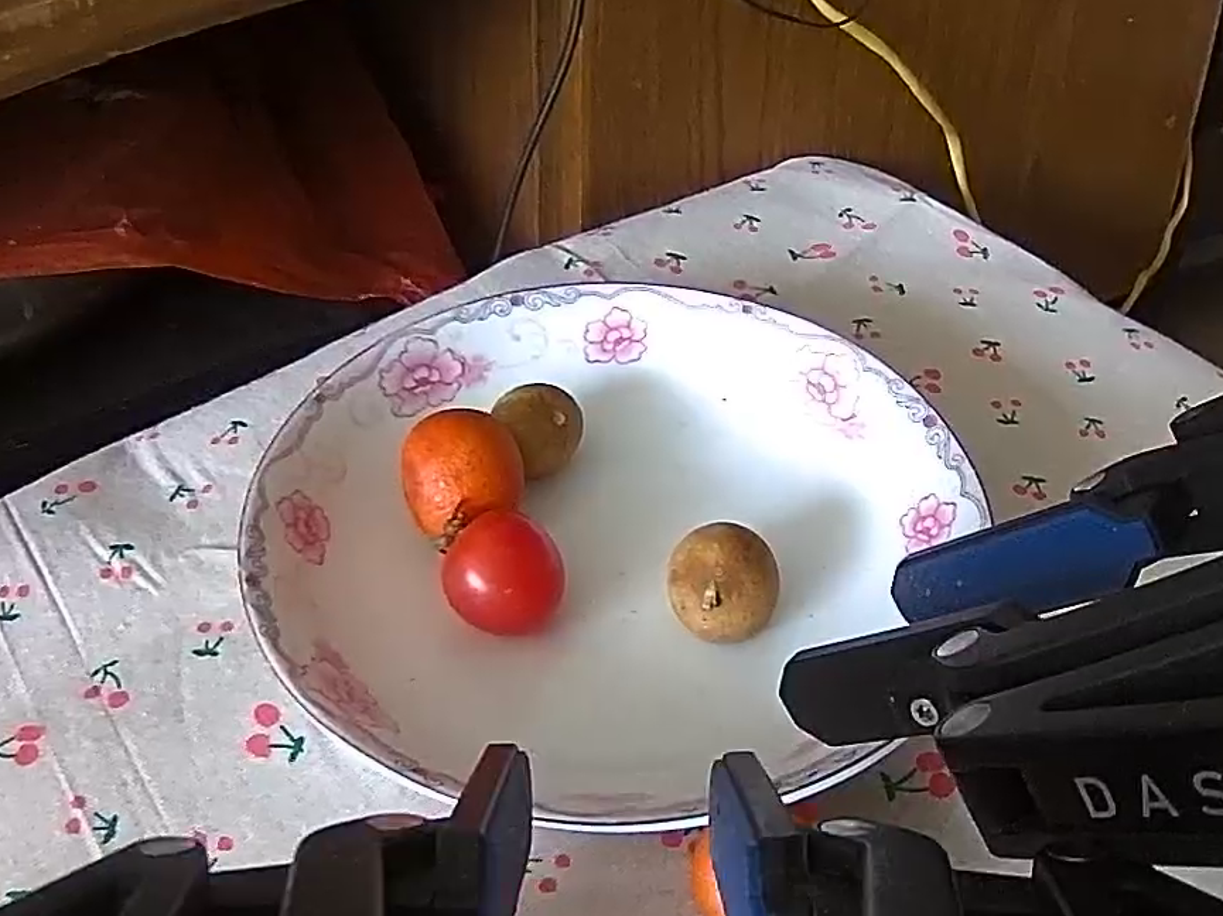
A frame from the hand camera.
Q1. In a swap of the dark tomato at <499, 571> and the brown fruit at <720, 564>, is the dark tomato at <499, 571>'s trip across the image toward the left or right?
A1. right

Q2. If the robot pushed the brown fruit at <720, 564> sideways toward the dark tomato at <499, 571>, would it push to the left or right, as seen by the camera?
A2. left

